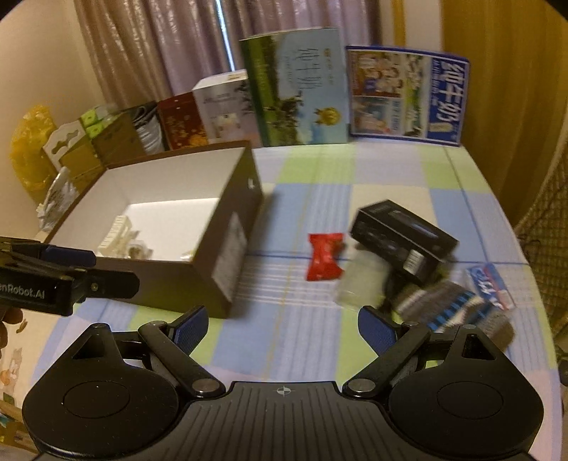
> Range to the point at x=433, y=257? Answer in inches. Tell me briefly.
Measured from the camera, the point at x=433, y=257 is 10.3 inches away.
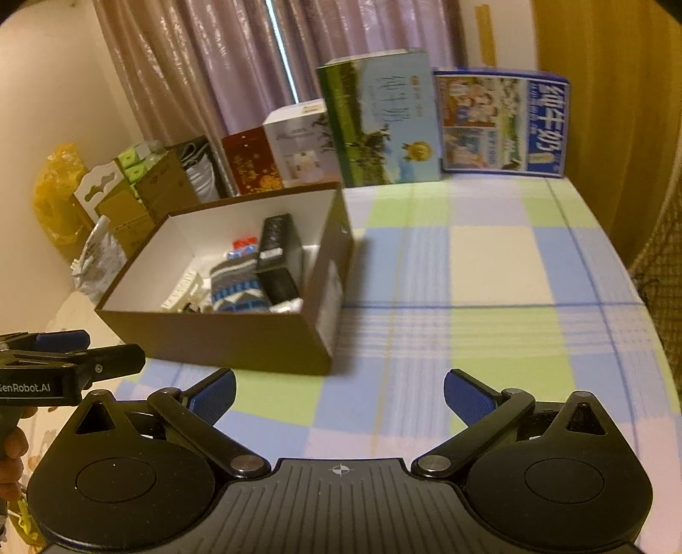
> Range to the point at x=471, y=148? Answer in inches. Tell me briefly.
Measured from the camera, the point at x=471, y=148 is 22.5 inches away.
